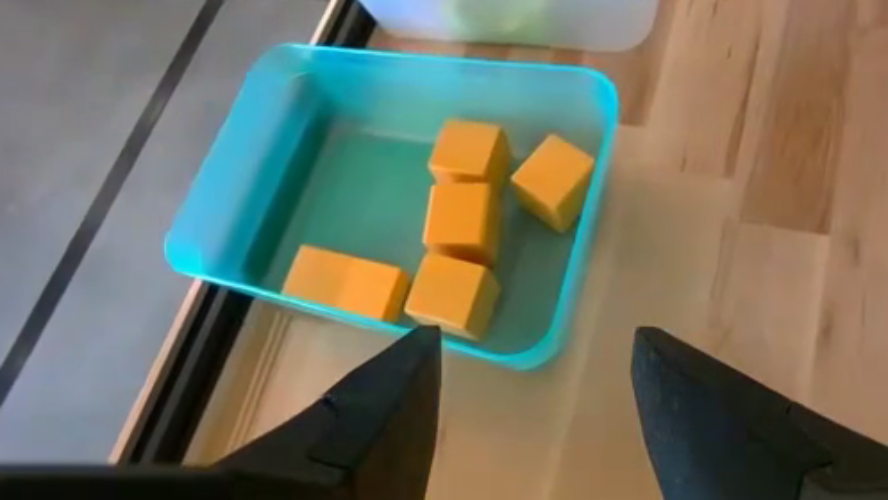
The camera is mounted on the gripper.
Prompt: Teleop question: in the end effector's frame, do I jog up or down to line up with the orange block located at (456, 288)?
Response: down

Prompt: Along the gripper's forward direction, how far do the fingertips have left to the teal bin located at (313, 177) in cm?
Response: 23.7

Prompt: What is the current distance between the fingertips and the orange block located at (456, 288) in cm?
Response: 14.9

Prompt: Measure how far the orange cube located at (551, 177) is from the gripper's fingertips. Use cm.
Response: 16.7

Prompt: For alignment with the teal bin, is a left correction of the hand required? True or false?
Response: true

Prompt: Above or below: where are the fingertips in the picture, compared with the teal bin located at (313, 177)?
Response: below

